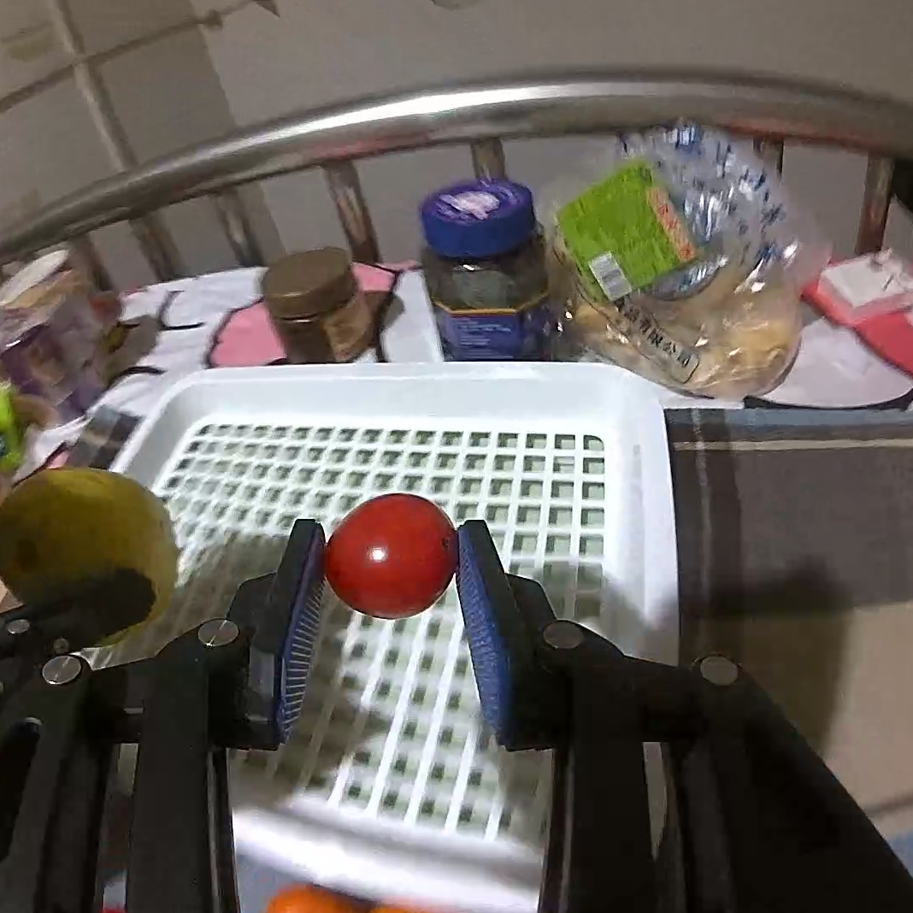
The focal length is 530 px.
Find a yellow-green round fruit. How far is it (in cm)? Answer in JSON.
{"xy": [67, 525], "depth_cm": 15.5}
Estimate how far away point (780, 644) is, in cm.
16.2
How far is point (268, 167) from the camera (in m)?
0.479
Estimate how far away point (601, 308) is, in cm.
28.7
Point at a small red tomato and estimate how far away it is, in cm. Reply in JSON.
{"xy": [390, 556], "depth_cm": 10.6}
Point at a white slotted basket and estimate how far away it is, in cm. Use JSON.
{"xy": [390, 795], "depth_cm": 16.2}
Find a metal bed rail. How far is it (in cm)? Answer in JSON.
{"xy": [480, 116], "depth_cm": 39.0}
